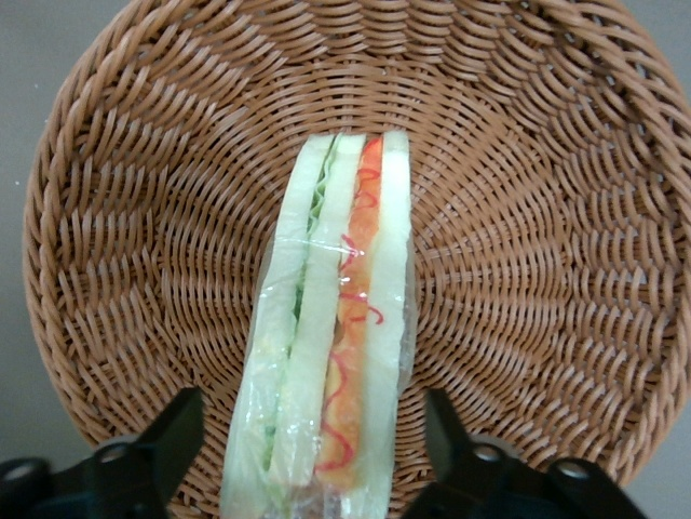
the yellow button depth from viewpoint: No yellow button in this image
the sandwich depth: 13 cm
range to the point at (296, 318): 14 cm
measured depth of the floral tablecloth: Can't see any floral tablecloth
